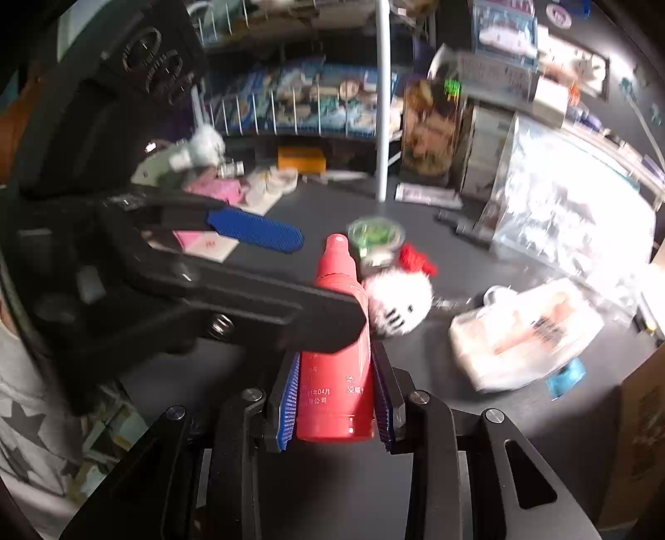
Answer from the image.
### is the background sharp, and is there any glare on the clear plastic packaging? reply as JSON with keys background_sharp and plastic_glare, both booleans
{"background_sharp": false, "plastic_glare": true}

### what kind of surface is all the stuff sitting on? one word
Table

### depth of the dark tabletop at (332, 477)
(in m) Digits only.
0.11

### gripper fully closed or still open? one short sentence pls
It's partly open, with its fingers on either side of a red bottle.

